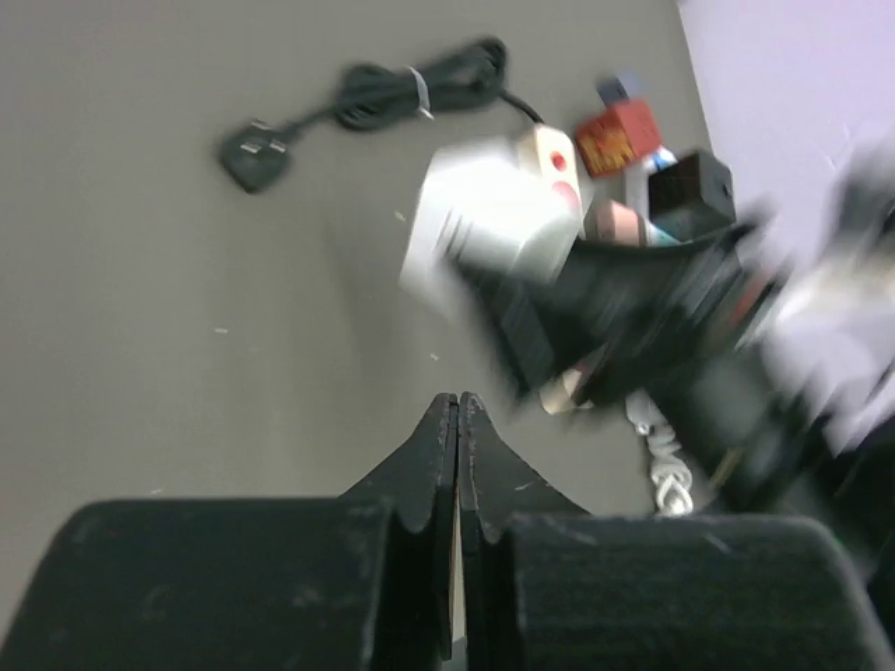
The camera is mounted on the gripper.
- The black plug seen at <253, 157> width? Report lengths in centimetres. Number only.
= 3.7
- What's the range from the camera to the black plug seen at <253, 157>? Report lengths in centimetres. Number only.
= 32.4
